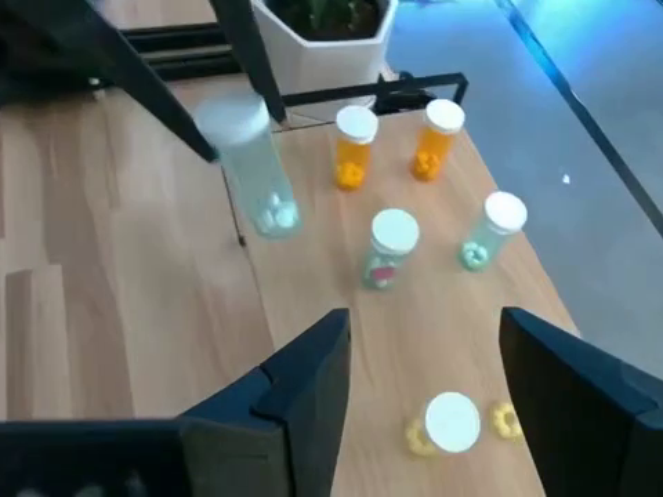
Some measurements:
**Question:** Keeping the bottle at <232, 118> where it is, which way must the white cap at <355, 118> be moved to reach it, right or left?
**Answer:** left

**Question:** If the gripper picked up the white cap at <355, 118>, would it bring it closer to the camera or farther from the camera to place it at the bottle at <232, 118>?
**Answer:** closer

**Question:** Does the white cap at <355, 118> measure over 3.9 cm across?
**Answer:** No.

